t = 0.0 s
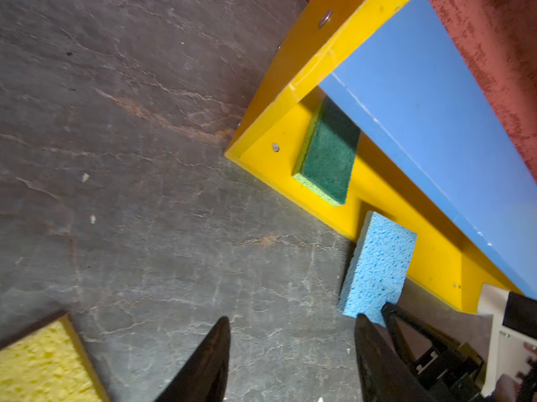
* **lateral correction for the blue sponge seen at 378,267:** right
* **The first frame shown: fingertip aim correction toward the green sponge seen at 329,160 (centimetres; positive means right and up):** 4.7, 0.1
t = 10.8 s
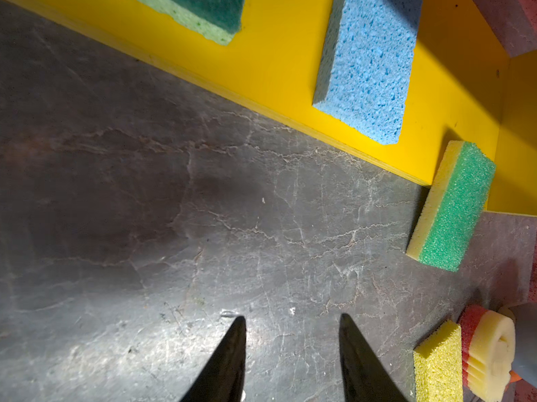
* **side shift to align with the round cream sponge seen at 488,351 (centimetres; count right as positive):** 23.3
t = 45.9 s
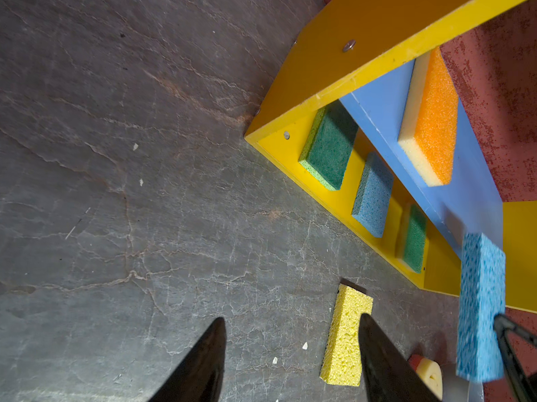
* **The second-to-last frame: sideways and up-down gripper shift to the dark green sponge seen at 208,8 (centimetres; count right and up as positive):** -3.5, 11.1
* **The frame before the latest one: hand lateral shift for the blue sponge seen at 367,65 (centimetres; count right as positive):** 5.4
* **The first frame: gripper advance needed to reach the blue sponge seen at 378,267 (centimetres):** 15.5
